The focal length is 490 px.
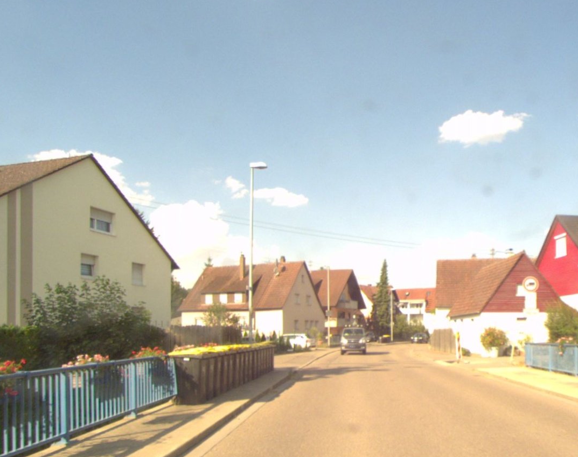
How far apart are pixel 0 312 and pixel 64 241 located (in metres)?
4.90

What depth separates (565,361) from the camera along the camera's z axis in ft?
45.9

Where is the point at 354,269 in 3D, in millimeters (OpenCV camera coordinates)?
(10285, 6069, 73916)

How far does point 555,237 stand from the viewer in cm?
3606

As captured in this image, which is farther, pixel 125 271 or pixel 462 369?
pixel 125 271

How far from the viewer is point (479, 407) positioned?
30.5 ft

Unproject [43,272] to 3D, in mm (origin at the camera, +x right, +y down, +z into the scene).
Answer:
(-11486, 2392, 26378)

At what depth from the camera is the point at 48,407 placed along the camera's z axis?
21.1 feet

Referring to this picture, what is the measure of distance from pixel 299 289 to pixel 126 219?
25865 mm

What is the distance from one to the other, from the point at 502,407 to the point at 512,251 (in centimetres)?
2890

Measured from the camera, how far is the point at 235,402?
10.9m

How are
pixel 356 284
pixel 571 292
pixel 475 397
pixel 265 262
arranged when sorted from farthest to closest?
pixel 356 284, pixel 265 262, pixel 571 292, pixel 475 397

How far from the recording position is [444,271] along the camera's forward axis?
177 feet

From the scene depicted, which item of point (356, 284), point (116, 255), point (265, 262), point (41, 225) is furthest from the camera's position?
point (356, 284)

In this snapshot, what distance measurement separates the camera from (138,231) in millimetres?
32460

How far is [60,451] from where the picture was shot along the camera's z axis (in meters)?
6.48

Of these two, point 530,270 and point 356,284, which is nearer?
point 530,270

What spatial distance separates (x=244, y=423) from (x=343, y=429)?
6.75 feet

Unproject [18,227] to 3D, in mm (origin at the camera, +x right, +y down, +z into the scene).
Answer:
(-12000, 234, 25666)

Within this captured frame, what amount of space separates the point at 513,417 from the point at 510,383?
20.0 feet

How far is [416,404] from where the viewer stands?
32.2 ft

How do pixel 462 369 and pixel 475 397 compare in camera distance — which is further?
pixel 462 369

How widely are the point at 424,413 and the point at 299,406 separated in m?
3.01
